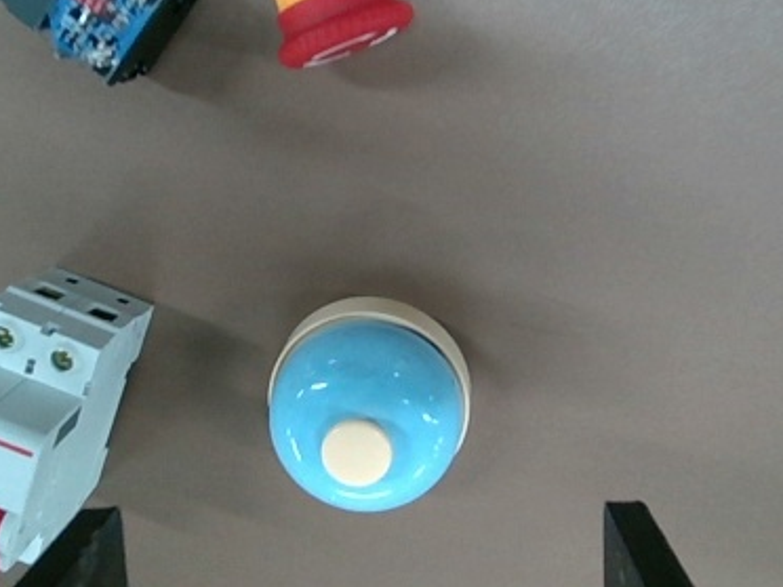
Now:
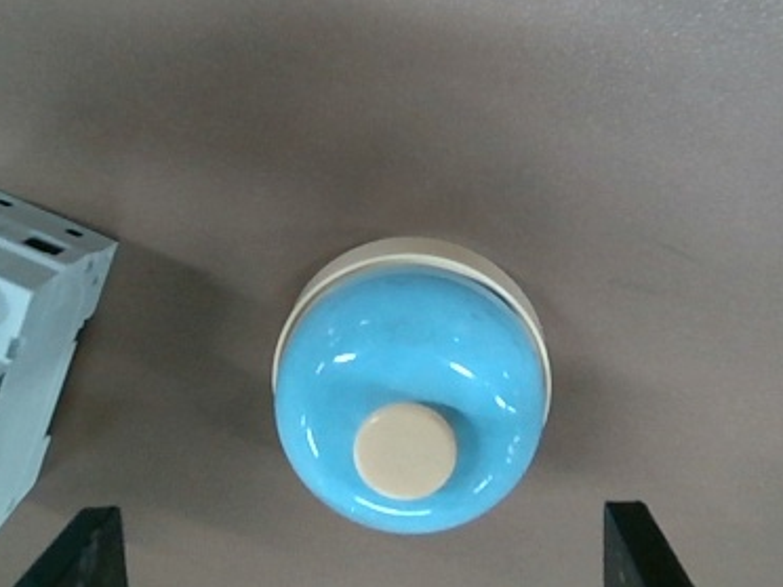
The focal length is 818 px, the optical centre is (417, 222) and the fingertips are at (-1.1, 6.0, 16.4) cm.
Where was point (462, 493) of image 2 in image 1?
[400, 480]
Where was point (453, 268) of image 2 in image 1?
[393, 320]
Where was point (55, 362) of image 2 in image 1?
[112, 395]
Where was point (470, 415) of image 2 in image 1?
[403, 426]
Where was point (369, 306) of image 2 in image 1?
[332, 350]
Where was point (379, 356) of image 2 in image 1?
[339, 386]
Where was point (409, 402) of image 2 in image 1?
[359, 418]
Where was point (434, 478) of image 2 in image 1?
[377, 470]
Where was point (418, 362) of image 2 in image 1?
[365, 390]
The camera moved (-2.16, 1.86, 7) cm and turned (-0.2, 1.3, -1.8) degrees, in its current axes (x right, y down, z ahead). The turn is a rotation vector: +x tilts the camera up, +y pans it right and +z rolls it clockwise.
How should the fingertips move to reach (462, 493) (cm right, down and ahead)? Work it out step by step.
Same point in image 1: (400, 480)
Lens distortion: small
Without the rotation = (400, 480) rotated by (0.2, -1.3, 1.8) degrees = (373, 476)
Disparity in x = 373 − 462 = -89 px
Pixels from centre = 373 − 417 = -44 px
Depth = (focal length × move right − pixels from centre × move ahead) ÷ disparity = (818 × (-2.16) − (-44) × 7) ÷ (-89) = (-1766.88 − (-308)) ÷ (-89) = -1458.88 ÷ (-89) = 16.4 cm
Right of the camera = (x − centre x) × depth ÷ focal length = (462 − 417) × 16.4 ÷ 818 = 0.9 cm
Down from the camera = (y − centre y) × depth ÷ focal length = (493 − 222) × 16.4 ÷ 818 = 5.4 cm
From the fingertips = (right, down, depth) − fingertips = (0.9, 5.4, 16.4) − (-1.1, 6.0, 16.4) = (2.0, -0.6, 0.0) cm
Is that point where the fingertips would close? yes
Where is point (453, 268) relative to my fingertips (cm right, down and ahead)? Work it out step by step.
Same point in image 1: (393, 320)
Lens distortion: small
Without the rotation = (393, 320) rotated by (0.2, -1.3, 1.8) degrees = (371, 316)
Disparity in x = 371 − 453 = -82 px
Pixels from centre = 371 − 417 = -46 px
Depth = (focal length × move right − pixels from centre × move ahead) ÷ disparity = (818 × (-2.16) − (-46) × 7) ÷ (-82) = (-1766.88 − (-322)) ÷ (-82) = -1444.88 ÷ (-82) = 17.6 cm
Right of the camera = (x − centre x) × depth ÷ focal length = (453 − 417) × 17.6 ÷ 818 = 0.8 cm
Down from the camera = (y − centre y) × depth ÷ focal length = (268 − 222) × 17.6 ÷ 818 = 1.0 cm
From the fingertips = (right, down, depth) − fingertips = (0.8, 1.0, 17.6) − (-1.1, 6.0, 16.4) = (1.9, -5.0, 1.2) cm
Is that point where the fingertips would close? no
